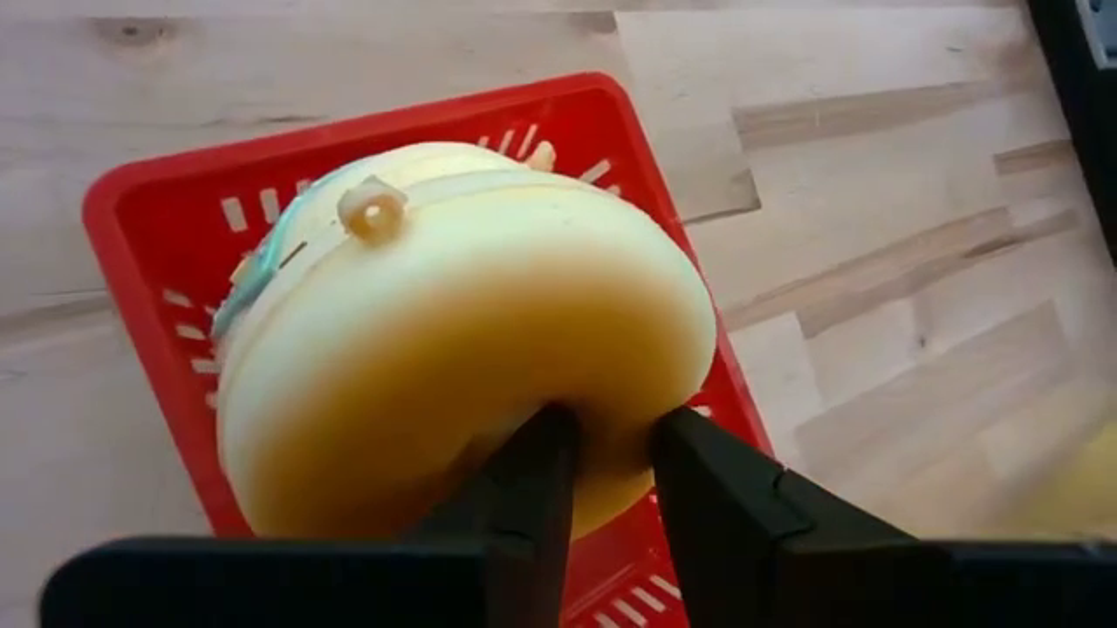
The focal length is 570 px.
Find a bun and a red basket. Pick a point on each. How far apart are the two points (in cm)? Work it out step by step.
Bun: at (465, 332), depth ≈ 7.3 cm
Red basket: at (142, 208), depth ≈ 8.7 cm
Offset in the image plane ≈ 5.6 cm
Depth offset = 8.7 − 7.3 = 1.4 cm
Straight-line distance = √(offset in the image plane² + depth offset²) = √(5.6² + 1.4²) = 5.8 cm
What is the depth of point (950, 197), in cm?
28.8
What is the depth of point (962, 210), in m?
0.29
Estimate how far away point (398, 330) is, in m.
0.07
